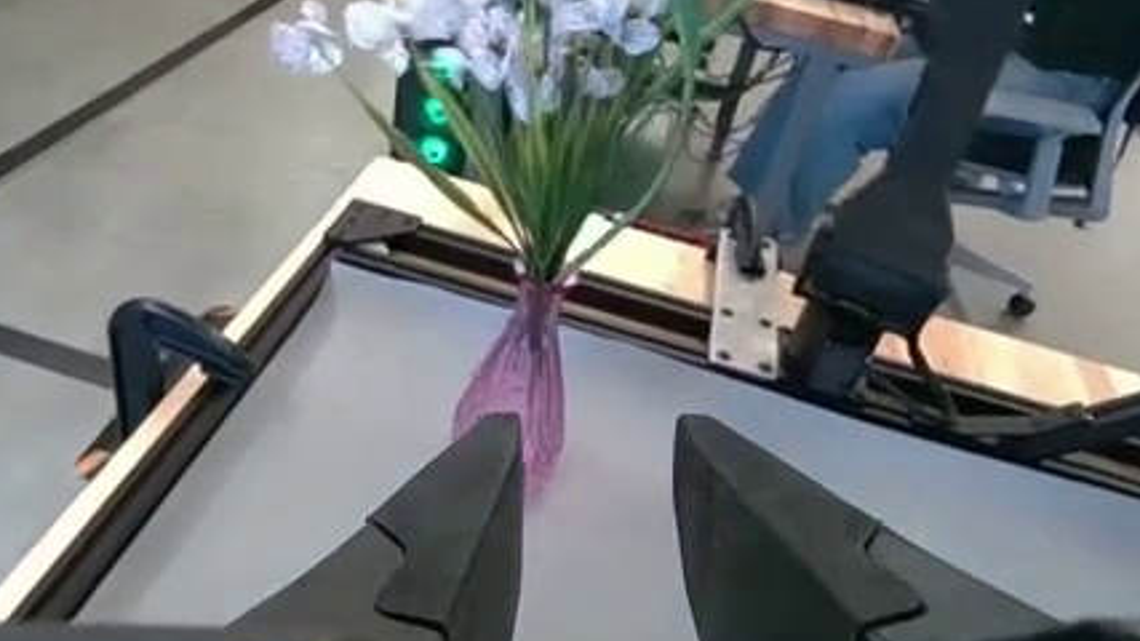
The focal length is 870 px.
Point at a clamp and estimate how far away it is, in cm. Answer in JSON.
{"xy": [164, 343], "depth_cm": 53.2}
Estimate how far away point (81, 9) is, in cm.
330.4
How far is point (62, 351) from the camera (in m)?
1.832
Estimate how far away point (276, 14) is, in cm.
354.3
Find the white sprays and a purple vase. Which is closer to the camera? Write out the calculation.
White sprays: at (500, 20), depth ~ 36.6 cm
Purple vase: at (524, 388), depth ~ 49.2 cm
Compare the depths: 36.6 < 49.2
Closer to the camera: white sprays
